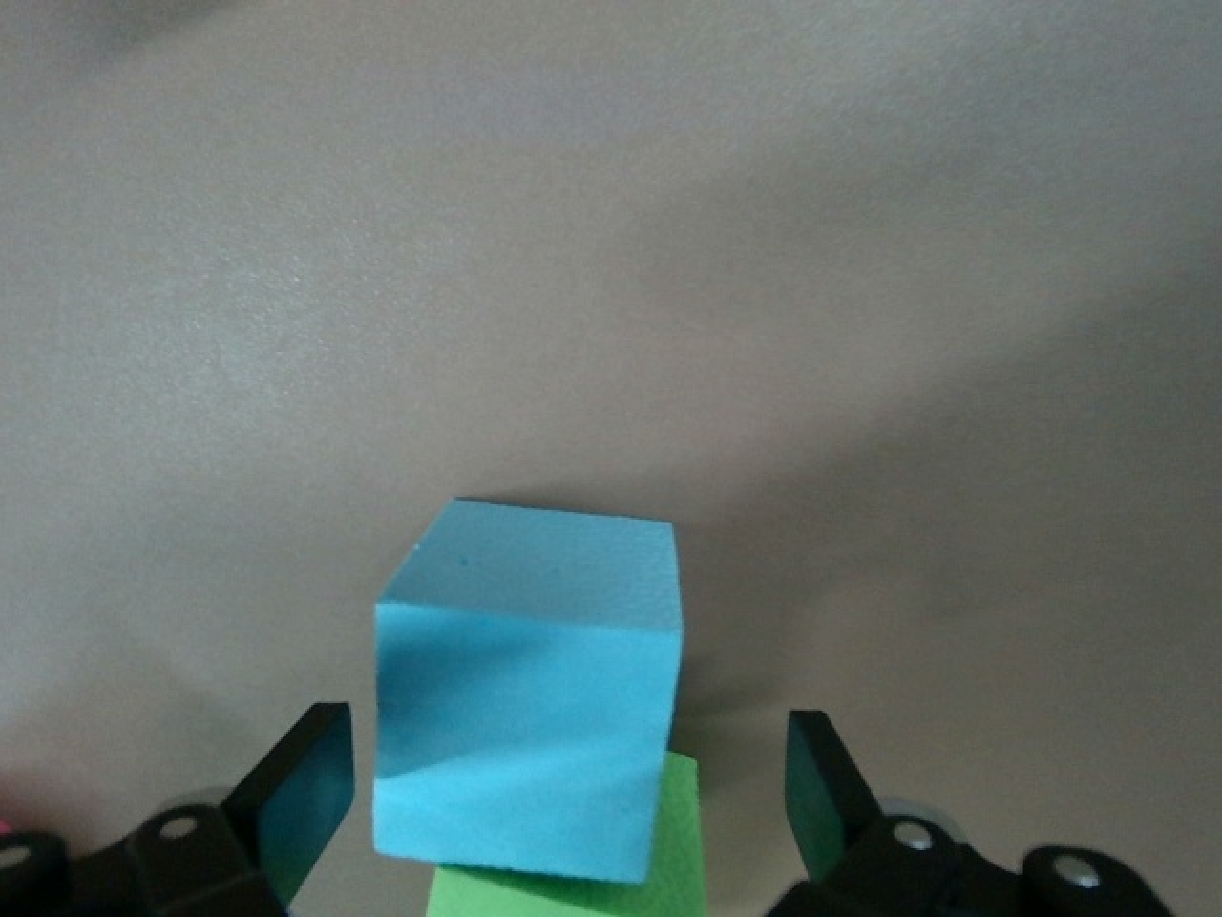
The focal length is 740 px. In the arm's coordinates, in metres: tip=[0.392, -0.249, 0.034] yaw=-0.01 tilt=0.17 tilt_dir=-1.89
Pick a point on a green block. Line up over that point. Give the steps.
Green block: pixel (573, 889)
Where the gripper would land: (570, 746)
Offset right in the image: about 0.001 m
Offset up in the image: about -0.027 m
Image right, in the arm's axes = (cos(yaw), sin(yaw)) = (cos(-0.01), sin(-0.01)) = (1.000, -0.010)
Image up, in the arm's axes = (-sin(yaw), cos(yaw)) = (0.010, 1.000)
Move = offset right * image right + offset up * image up = 0.001 * (1.000, -0.010) + (-0.027) * (0.010, 1.000) = (0.001, -0.027) m
Target = tip + move = (0.392, -0.249) + (0.001, -0.027) = (0.393, -0.276) m
Length of the move = sqrt(0.001^2 + (-0.027)^2) = 0.027 m
Lined up before moving (within 0.02 m)? 0.027 >= 0.02, so no
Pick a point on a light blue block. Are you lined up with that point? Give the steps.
Light blue block: pixel (529, 688)
Where the gripper would land: (570, 746)
Offset right in the image: about -0.004 m
Offset up in the image: about 0.025 m
Image right, in the arm's axes = (cos(yaw), sin(yaw)) = (cos(-0.01), sin(-0.01)) = (1.000, -0.010)
Image up, in the arm's axes = (-sin(yaw), cos(yaw)) = (0.010, 1.000)
Move = offset right * image right + offset up * image up = -0.004 * (1.000, -0.010) + 0.025 * (0.010, 1.000) = (-0.004, 0.025) m
Target = tip + move = (0.392, -0.249) + (-0.004, 0.025) = (0.388, -0.224) m
Length of the move = sqrt((-0.004)^2 + 0.025^2) = 0.025 m
Lined up (within 0.02 m)? 0.025 >= 0.02, so no
